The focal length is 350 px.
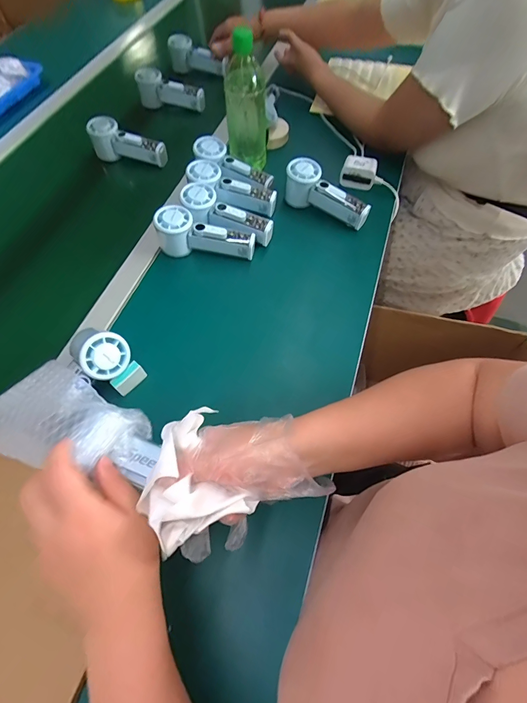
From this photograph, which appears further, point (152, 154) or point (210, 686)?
point (152, 154)

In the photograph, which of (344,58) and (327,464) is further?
(344,58)

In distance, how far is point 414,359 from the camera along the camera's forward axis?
105.2 cm

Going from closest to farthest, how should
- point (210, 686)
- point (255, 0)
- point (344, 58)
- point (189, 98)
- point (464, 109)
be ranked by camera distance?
point (210, 686) < point (464, 109) < point (189, 98) < point (344, 58) < point (255, 0)

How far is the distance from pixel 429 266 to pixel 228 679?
814 mm

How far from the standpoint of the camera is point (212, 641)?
0.326 m

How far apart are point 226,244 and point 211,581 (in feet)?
1.413

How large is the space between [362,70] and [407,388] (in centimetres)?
82.9

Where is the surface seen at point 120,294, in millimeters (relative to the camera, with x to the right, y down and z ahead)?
(-235, -93, 576)

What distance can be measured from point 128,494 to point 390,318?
796 mm

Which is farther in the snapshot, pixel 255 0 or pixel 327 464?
pixel 255 0

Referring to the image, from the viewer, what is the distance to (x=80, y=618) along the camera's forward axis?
25.5 cm

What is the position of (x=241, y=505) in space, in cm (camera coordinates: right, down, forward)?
(-1.8, 12.4, 28.4)

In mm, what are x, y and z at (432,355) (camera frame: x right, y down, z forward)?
(488, 11, 1013)

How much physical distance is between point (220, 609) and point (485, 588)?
0.249 metres

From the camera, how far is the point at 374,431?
1.056 ft

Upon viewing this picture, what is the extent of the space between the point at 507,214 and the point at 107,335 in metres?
0.734

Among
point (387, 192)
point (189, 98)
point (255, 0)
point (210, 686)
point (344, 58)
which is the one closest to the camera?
point (210, 686)

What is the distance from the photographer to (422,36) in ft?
2.454

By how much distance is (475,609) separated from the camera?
7.45 inches

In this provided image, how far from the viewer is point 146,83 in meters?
0.761

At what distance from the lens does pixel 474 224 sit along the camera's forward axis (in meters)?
0.696

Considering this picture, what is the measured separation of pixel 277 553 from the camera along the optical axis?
14.41 inches
